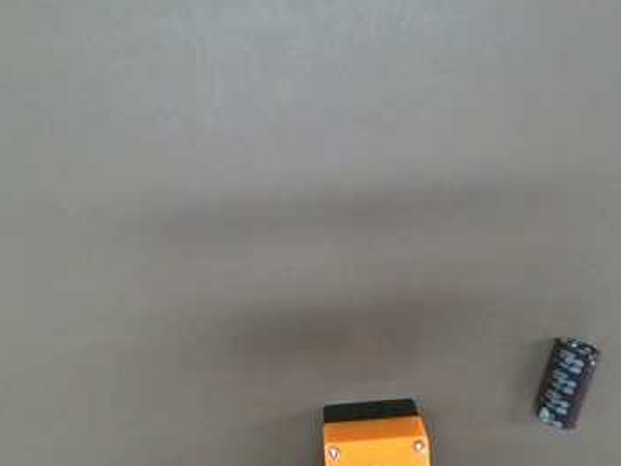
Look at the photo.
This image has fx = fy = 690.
**Question:** Estimate the camera's range to the surface at (207, 363). Use mm. Reply in plain English.
**Answer:** Estimated at 522 millimeters.

**Question:** Work out how far the surface at (475, 165) is from the camera's viewpoint. Use mm. Reply in plain English.
**Answer:** The camera is 493 millimeters from the surface at (475, 165).

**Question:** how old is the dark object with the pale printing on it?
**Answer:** Can't tell from a photo.

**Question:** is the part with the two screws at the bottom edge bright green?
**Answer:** No, it's orange with a black strip along the top.

**Question:** How far does the camera sit from the surface at (41, 138)? Use mm. Reply in plain English.
**Answer:** Estimated at 489 millimeters.

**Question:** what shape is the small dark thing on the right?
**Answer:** It's a short cylinder.

**Question:** Now find how far the cylinder at (570, 382) is from the surface at (52, 58). Use mm. Reply in plain English.
**Answer:** About 434 millimeters.

